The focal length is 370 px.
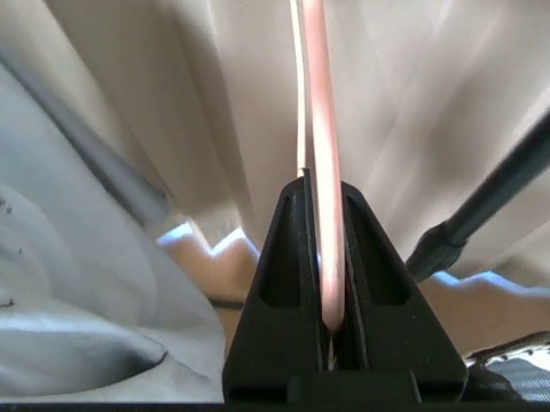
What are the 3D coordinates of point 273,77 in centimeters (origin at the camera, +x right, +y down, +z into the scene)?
(-0.1, -15.7, 45.4)

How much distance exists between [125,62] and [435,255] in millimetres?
383

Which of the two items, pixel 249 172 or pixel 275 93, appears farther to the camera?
pixel 249 172

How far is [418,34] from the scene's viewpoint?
1.231ft

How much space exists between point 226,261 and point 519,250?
2.507 ft

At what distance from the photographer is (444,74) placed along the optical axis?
1.374 feet

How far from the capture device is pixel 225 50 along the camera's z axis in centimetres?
42.2

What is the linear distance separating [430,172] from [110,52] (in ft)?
1.620

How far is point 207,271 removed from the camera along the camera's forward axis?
103.8 centimetres

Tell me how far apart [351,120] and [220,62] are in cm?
19.1

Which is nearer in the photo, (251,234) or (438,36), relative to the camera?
(438,36)

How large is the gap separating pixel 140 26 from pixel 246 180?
36.5cm

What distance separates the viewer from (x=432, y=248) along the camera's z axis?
0.302 meters

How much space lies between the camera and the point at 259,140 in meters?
0.583

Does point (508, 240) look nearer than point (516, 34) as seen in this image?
No

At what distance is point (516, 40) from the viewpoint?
0.366m

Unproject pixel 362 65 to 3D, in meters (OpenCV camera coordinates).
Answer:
(0.101, -0.160, 0.420)

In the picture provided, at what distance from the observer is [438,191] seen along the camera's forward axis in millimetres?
665

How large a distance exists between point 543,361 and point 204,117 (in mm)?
689

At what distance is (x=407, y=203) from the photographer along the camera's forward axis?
28.46 inches

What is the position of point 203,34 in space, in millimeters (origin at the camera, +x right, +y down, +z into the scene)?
(-76, -185, 404)

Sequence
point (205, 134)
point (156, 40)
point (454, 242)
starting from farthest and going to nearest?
point (205, 134) > point (156, 40) > point (454, 242)

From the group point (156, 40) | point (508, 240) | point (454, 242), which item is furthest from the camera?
point (508, 240)
